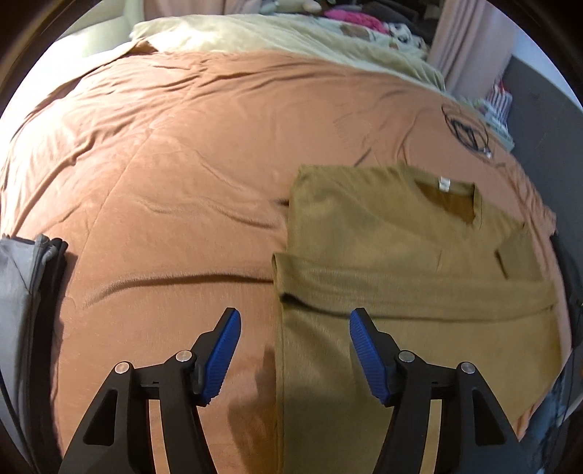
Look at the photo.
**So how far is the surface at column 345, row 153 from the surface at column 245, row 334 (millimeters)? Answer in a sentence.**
The real-world distance between the surface at column 345, row 153 and the surface at column 245, row 334 is approximately 272 mm.

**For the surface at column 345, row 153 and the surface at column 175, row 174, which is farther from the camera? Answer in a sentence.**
Between the surface at column 175, row 174 and the surface at column 345, row 153, the one that lies farther from the camera is the surface at column 345, row 153.

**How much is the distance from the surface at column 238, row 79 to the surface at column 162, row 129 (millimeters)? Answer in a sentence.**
The actual distance between the surface at column 238, row 79 and the surface at column 162, row 129 is close to 240 mm.

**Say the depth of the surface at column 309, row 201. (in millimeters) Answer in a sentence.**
Looking through the camera, the surface at column 309, row 201 is about 233 mm away.

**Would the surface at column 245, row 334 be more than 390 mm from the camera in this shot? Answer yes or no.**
no

